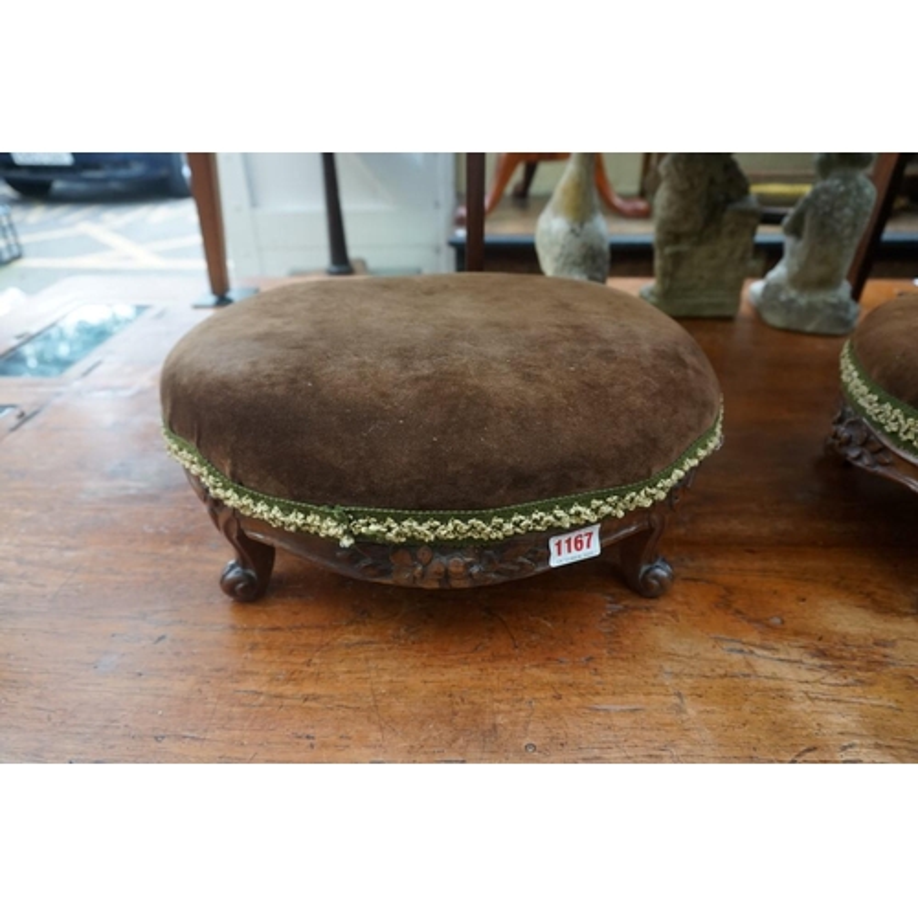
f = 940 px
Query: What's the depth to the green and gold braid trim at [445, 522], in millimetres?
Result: It's 574mm away.
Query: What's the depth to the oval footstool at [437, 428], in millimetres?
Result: It's 573mm away.
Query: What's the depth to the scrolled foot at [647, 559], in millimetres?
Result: It's 679mm away.
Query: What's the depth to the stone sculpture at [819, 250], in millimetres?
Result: It's 1065mm away.
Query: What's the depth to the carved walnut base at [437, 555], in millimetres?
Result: It's 593mm away.
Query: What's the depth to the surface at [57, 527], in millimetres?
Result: It's 771mm away.
